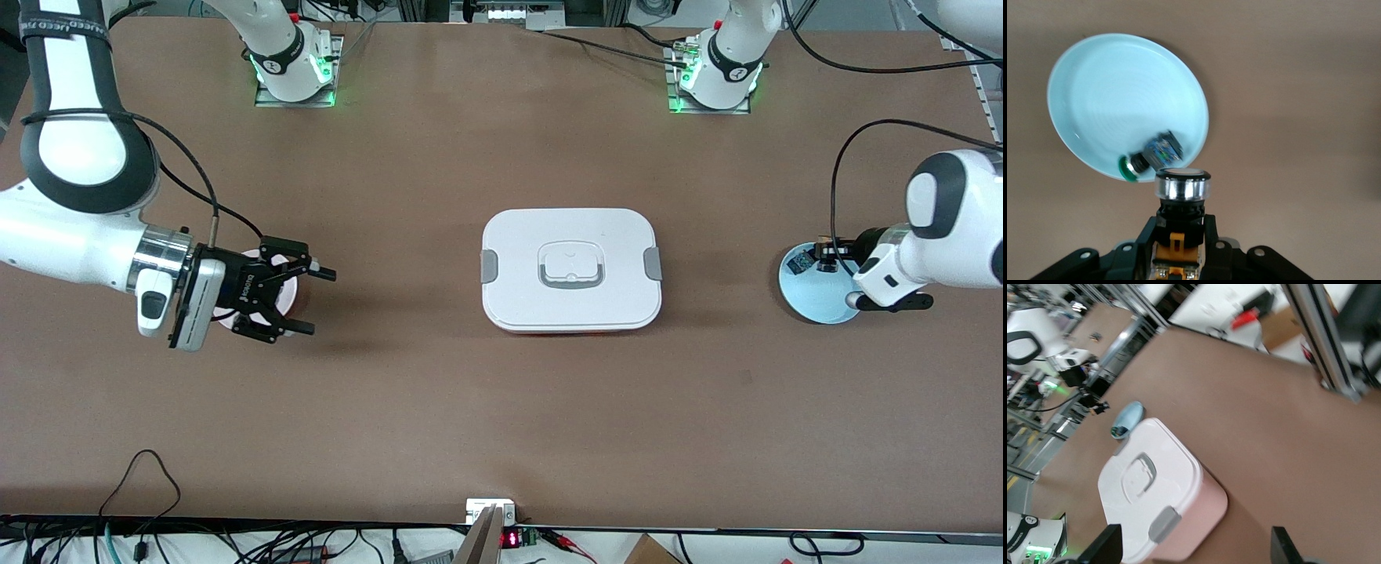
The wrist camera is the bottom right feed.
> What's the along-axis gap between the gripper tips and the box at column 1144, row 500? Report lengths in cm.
33.2 cm
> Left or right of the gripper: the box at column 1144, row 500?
left
